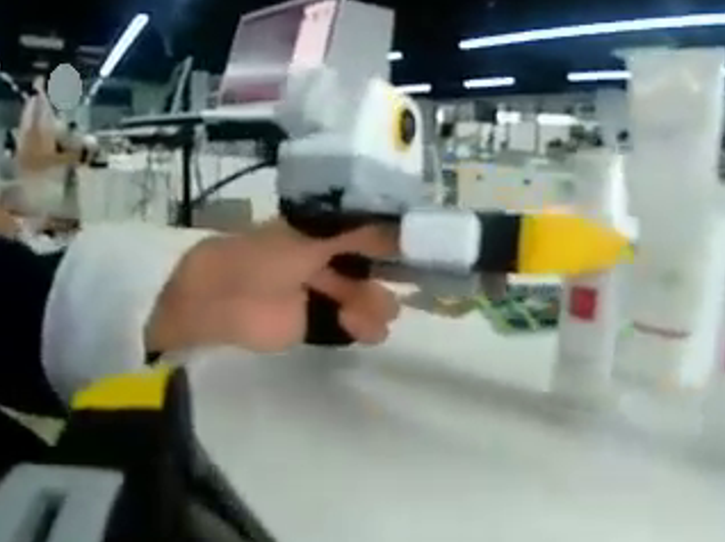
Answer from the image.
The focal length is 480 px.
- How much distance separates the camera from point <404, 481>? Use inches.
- 7.5 in
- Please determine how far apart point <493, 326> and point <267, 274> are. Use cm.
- 18.8 cm
